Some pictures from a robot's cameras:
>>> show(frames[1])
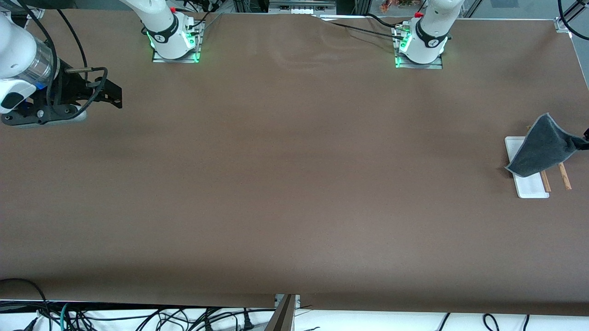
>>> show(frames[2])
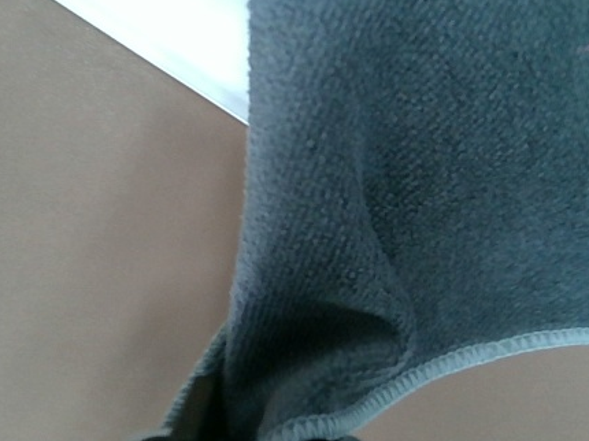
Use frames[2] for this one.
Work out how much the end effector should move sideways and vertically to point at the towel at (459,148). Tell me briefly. The offset is 5.6 cm to the right and 8.0 cm up.
